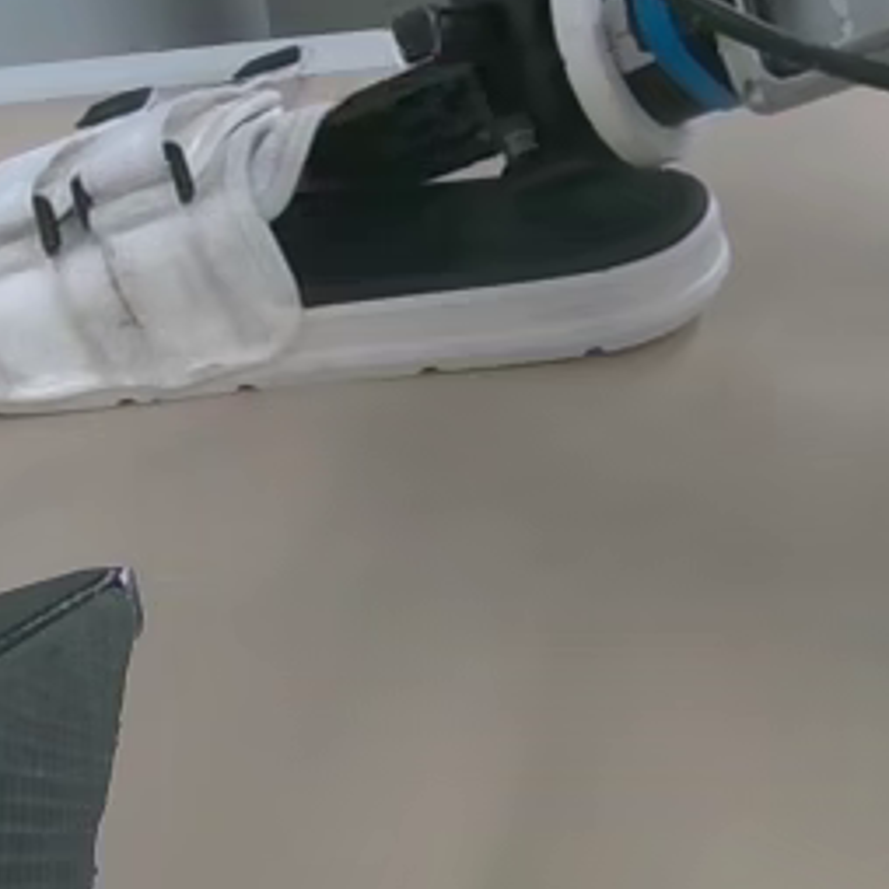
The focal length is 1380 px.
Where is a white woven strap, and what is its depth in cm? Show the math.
Position in the image: (120, 271)
Endpoints: (104, 128), (147, 390)
Size in the image = sqrt((147 - 104)^2 + (390 - 128)^2) = 266 px
Actual size ≈ 6.7 cm
Distance from the camera = focal length * actual size / size in the image = 1380 * 6.7 / 266 = 34.8 cm
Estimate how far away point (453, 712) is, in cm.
25.1
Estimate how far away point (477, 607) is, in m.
0.28
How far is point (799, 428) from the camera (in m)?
0.33
